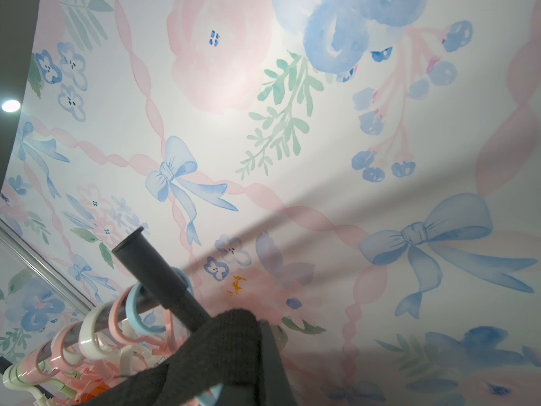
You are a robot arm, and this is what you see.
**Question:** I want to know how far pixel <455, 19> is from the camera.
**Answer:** 19.8 cm

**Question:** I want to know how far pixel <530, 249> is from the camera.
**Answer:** 26.4 cm

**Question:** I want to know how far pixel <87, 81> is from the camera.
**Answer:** 35.3 cm

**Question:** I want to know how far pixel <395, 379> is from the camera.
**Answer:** 43.9 cm

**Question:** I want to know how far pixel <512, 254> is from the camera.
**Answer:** 27.2 cm

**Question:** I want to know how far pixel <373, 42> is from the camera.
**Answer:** 22.1 cm

